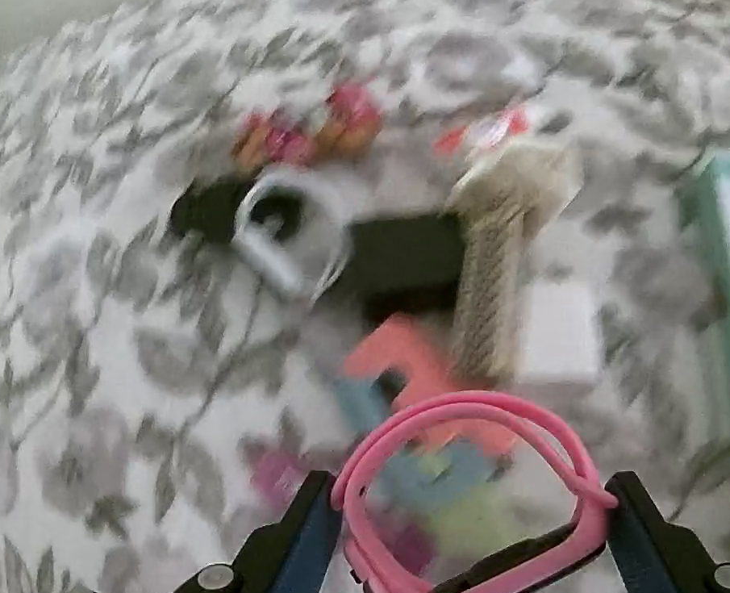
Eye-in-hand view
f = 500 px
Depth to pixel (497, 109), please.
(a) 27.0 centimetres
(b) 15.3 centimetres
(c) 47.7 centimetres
a
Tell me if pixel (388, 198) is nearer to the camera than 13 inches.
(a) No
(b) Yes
b
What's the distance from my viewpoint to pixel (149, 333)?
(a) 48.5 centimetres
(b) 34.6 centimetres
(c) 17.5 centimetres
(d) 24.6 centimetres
d
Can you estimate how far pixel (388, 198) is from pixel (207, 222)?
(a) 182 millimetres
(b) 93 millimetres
b
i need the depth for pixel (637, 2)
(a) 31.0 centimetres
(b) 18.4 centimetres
a
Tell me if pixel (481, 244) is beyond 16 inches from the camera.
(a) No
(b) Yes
a
